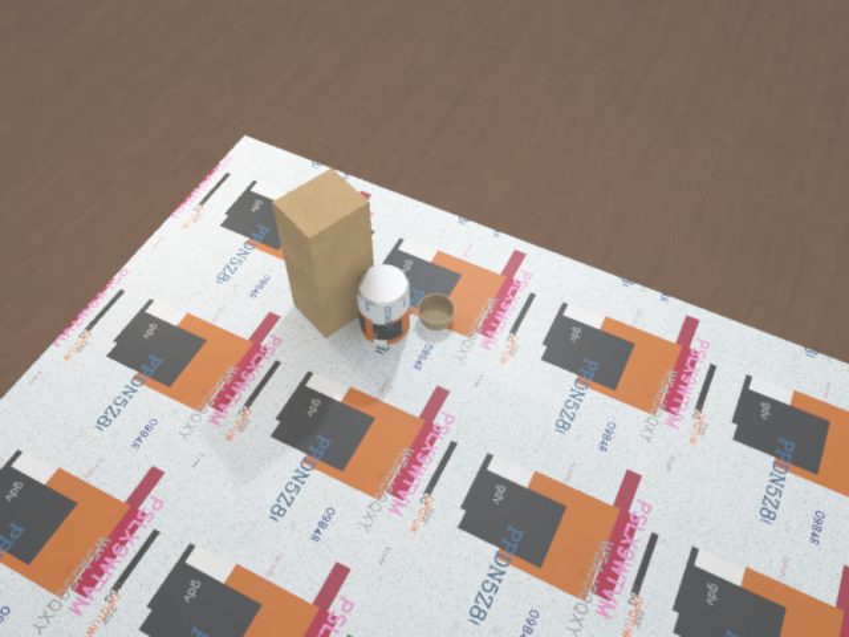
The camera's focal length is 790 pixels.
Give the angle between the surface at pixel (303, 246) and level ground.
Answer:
90°.
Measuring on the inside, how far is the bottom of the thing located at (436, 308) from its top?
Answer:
2 centimetres.
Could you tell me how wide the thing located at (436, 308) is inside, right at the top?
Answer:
5 centimetres.
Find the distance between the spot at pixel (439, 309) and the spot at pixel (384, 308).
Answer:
14 centimetres.
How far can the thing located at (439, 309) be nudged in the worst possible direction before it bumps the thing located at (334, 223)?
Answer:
7 centimetres.
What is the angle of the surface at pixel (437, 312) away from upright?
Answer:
89°.
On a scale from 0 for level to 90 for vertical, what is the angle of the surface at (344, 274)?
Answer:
90°.
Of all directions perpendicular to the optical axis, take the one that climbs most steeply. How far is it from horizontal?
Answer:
35°.
